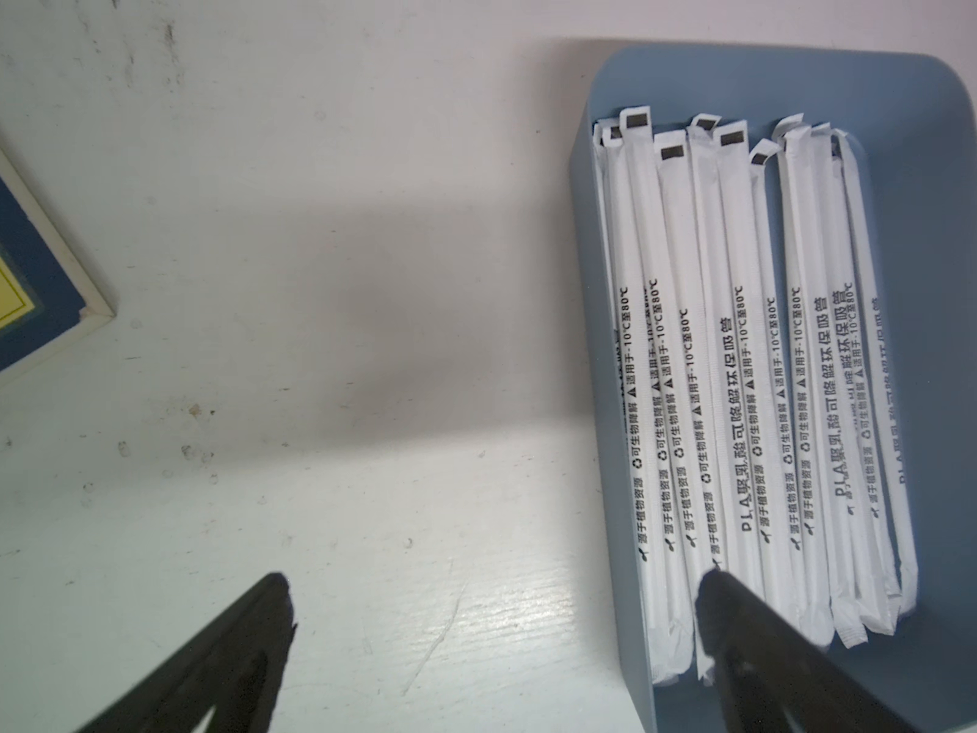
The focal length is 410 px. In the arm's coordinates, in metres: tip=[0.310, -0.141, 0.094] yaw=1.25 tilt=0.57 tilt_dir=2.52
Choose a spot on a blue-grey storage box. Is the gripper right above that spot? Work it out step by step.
Blue-grey storage box: pixel (953, 670)
Going straight down, the gripper lands at: (470, 499)
Offset right in the picture ≈ 0.224 m
Offset up in the picture ≈ -0.078 m
Picture right, in the arm's axes = (cos(yaw), sin(yaw)) = (cos(1.25), sin(1.25)) = (0.315, 0.949)
Picture up, in the arm's axes = (-sin(yaw), cos(yaw)) = (-0.949, 0.315)
Move = offset right × picture right + offset up × picture up = 0.224 × (0.315, 0.949) + (-0.078) × (-0.949, 0.315) = (0.145, 0.188) m
New position = tip + move = (0.310, -0.141) + (0.145, 0.188) = (0.455, 0.047) m
Length of the move = √(0.145² + 0.188²) = 0.237 m
Lined up (within 0.02 m)? 0.237 ≥ 0.02, so no
